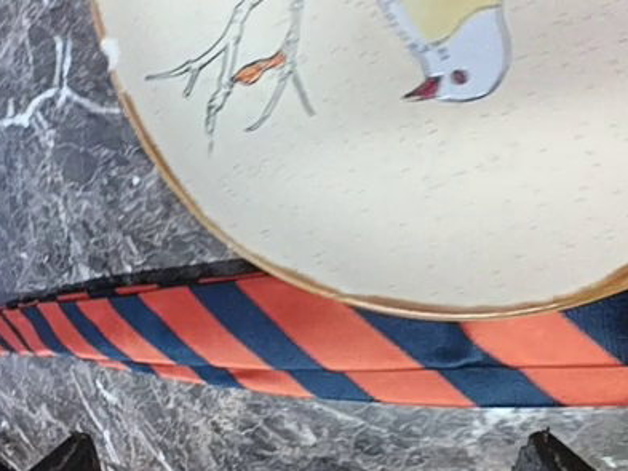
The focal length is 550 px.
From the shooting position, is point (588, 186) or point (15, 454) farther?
point (15, 454)

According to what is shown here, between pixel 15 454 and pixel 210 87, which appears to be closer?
pixel 210 87

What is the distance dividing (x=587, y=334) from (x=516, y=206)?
35 mm

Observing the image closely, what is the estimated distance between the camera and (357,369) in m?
0.160

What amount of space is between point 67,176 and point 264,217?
138 millimetres

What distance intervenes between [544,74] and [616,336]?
60mm

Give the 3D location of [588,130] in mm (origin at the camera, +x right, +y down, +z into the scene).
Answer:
(56, -21, 101)

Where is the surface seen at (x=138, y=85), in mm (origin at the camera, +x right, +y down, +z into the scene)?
(-53, -45, 154)

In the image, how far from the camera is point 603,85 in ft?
0.320

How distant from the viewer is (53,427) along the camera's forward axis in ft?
1.226

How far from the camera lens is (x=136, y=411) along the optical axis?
276 mm

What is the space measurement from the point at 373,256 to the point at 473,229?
0.085 ft

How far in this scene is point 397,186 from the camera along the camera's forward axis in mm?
131

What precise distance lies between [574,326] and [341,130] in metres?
0.075

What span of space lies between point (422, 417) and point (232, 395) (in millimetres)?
87

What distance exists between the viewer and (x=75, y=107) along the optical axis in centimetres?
21.7

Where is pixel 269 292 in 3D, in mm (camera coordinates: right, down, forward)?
(-14, 18, 172)

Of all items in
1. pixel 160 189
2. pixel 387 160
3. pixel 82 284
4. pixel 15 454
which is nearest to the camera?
pixel 387 160

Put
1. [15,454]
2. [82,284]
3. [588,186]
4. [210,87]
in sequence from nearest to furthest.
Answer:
[588,186], [210,87], [82,284], [15,454]

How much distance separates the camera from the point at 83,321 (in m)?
0.250

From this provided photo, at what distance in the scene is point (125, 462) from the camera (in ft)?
1.025

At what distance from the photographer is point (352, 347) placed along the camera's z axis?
0.518 feet
